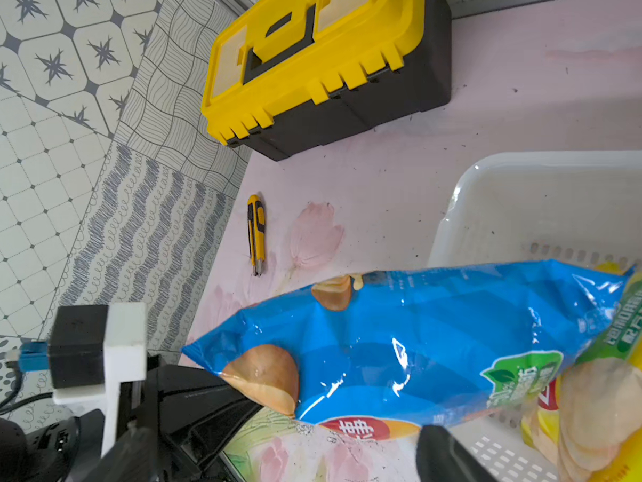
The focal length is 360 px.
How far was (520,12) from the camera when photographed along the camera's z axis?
473mm

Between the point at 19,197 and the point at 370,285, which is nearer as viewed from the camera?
the point at 370,285

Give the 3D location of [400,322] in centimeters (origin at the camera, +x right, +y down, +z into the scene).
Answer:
(3.8, 3.7, 18.1)

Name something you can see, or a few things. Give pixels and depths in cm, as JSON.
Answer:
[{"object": "blue chip bag", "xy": [410, 352], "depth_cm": 17.8}]

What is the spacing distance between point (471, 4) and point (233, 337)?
21.68 inches

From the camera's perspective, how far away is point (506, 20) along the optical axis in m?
0.482

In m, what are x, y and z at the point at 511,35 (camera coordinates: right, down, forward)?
(0.231, -0.236, 0.473)

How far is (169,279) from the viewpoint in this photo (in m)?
0.732

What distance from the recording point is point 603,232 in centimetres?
36.3

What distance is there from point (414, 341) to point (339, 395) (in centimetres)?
4.4

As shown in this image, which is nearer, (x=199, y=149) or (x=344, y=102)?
(x=344, y=102)

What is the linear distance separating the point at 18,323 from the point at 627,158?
799 millimetres

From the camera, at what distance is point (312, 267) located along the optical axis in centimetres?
57.3

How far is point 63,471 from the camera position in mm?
207

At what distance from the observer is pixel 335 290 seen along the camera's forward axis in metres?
0.194

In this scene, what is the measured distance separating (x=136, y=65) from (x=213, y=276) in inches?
15.57

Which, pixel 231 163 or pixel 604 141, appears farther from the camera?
pixel 231 163

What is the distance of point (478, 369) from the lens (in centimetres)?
18.1
